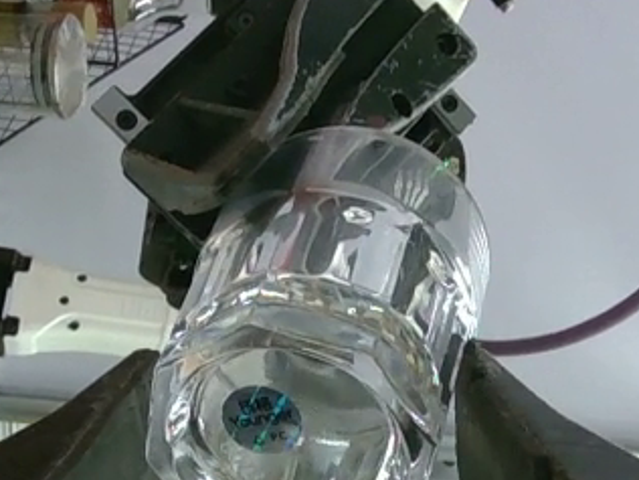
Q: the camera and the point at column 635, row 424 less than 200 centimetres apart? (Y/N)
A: Y
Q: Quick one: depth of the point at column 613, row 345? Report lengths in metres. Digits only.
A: 0.900
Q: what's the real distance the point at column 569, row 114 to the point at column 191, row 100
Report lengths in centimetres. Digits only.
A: 68.4
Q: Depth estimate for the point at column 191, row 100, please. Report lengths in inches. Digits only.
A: 8.6
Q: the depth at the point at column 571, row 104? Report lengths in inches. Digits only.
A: 32.5
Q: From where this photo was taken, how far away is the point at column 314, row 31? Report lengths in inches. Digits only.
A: 8.2
